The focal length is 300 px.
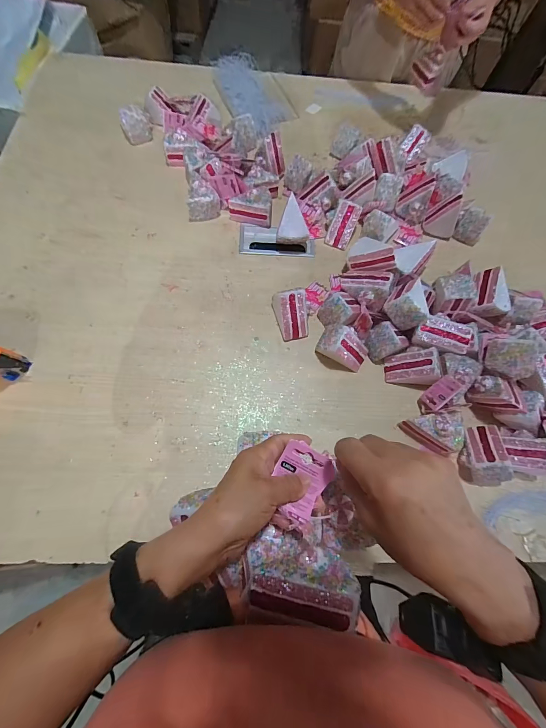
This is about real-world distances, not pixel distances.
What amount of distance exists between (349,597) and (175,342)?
467 mm

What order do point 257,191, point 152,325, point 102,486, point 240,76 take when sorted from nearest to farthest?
point 102,486
point 152,325
point 257,191
point 240,76

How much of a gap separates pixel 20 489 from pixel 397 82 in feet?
4.675

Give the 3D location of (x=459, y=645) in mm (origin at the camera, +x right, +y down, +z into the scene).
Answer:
(131, 198, 213)

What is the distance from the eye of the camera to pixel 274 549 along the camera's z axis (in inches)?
11.90

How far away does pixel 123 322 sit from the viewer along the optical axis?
57.7 cm

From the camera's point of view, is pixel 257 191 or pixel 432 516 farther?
pixel 257 191

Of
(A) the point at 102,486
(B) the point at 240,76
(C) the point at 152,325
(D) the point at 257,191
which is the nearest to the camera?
(A) the point at 102,486

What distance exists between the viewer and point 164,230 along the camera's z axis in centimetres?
67.3

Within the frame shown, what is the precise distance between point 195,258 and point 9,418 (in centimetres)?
44.6

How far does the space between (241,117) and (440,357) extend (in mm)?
730

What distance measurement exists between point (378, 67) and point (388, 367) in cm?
99.9

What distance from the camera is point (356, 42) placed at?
92.8cm

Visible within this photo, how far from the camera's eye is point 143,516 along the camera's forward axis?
0.465 metres

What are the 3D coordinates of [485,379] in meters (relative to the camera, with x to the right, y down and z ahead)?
(0.374, 0.027, 0.534)

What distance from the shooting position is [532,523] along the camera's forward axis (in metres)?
0.523

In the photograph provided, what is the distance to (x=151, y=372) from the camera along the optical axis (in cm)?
54.8

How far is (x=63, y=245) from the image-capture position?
25.24 inches

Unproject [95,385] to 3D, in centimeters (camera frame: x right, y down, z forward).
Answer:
(-31.4, 3.8, 53.6)

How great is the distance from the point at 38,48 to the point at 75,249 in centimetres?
84.5

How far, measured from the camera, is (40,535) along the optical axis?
44.9 cm

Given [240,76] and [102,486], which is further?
[240,76]

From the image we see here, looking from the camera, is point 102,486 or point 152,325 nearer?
point 102,486
